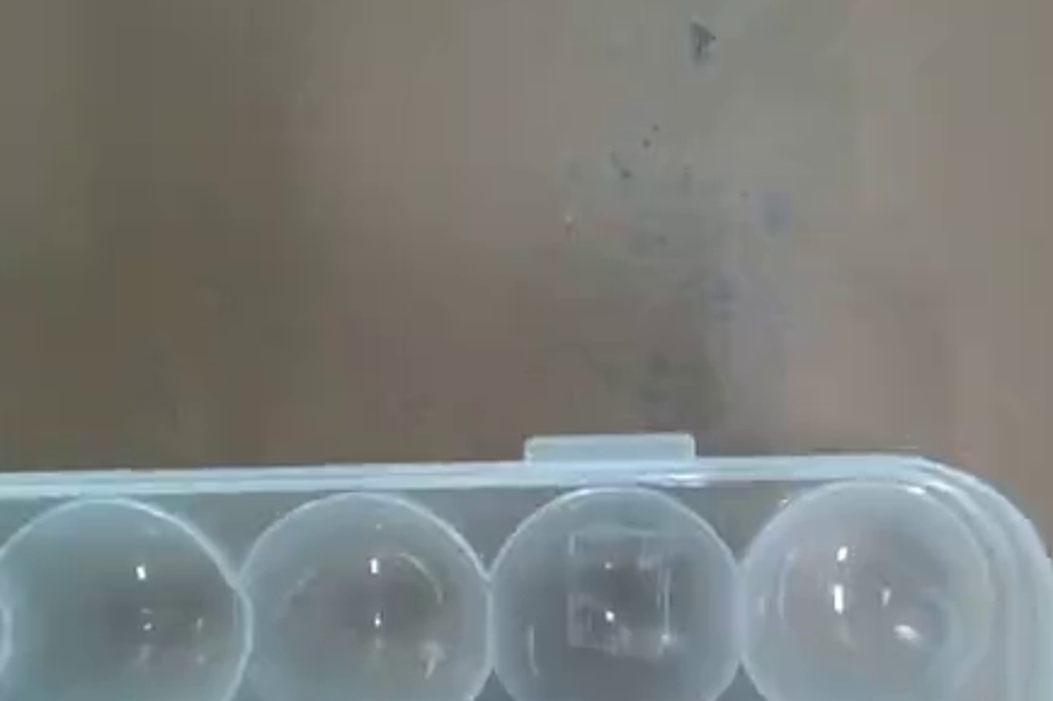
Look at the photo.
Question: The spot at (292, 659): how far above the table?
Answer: ~0.8 inches

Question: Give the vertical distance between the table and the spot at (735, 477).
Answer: ~1.3 inches

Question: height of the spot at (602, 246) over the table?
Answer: ~0.0 inches

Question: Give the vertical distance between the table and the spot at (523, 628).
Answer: ~0.8 inches

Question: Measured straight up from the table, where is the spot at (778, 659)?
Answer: ~0.8 inches

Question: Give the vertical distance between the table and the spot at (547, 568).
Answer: ~0.8 inches

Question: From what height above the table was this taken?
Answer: ~7.9 inches

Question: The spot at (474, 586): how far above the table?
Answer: ~0.9 inches

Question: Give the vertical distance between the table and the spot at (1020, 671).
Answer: ~1.3 inches

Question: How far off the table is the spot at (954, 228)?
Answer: ~0.0 inches

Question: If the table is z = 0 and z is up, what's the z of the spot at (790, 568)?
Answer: ~0.7 inches

